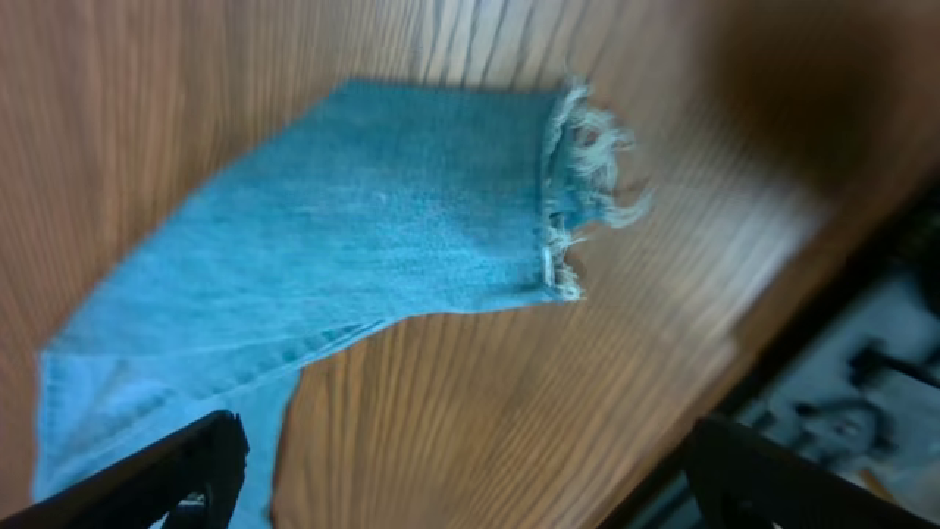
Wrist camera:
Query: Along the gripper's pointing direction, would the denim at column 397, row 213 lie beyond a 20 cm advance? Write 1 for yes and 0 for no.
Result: 0
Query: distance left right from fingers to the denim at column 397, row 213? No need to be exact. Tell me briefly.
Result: My estimate is 3 cm to the left.
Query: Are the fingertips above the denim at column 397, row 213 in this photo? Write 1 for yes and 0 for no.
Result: 0.
